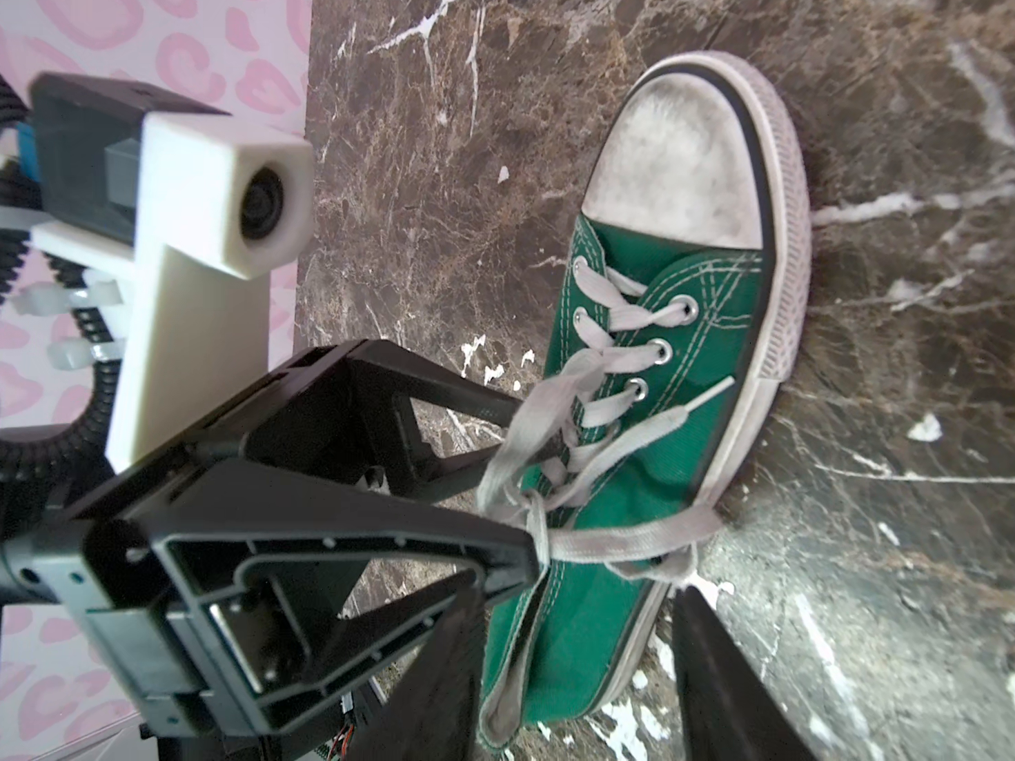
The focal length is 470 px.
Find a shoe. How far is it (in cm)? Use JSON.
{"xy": [686, 276], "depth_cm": 14.8}
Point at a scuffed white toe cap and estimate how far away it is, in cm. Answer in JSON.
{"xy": [672, 184], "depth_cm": 14.9}
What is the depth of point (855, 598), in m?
0.152
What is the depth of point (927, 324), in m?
0.137
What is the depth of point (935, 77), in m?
0.134
